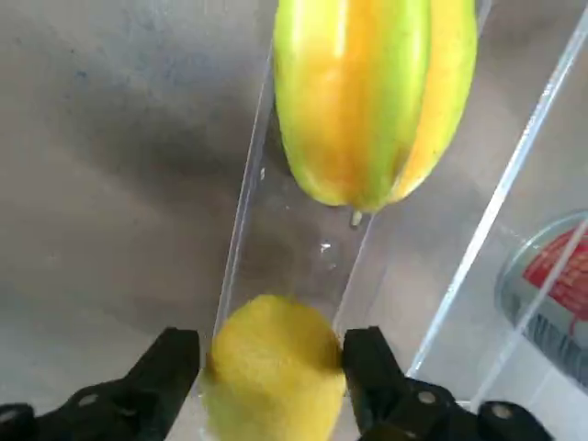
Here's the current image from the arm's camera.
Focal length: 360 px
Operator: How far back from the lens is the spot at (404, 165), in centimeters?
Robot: Around 11.8 centimeters
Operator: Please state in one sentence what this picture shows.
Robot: The picture shows a robotic gripper with black fingers positioned around a yellow lemon-like fruit, with a ridged yellow-green fruit, clear plastic walls and a partly visible can nearby.
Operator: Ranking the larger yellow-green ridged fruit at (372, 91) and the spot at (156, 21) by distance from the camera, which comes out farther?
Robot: The spot at (156, 21)
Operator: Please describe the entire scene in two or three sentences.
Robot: A yellow lemon-like fruit sits between two black gripper fingers at the bottom of the view, and a ridged yellow-green fruit resembling a star fruit lies above it. Clear, transparent panels or container walls run through the scene, and a can with a red and white label is partly visible at the right. The surface beneath is a dull grey.
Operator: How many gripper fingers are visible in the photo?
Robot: Two gripper fingers.
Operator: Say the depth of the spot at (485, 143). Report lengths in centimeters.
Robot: Around 18.9 centimeters
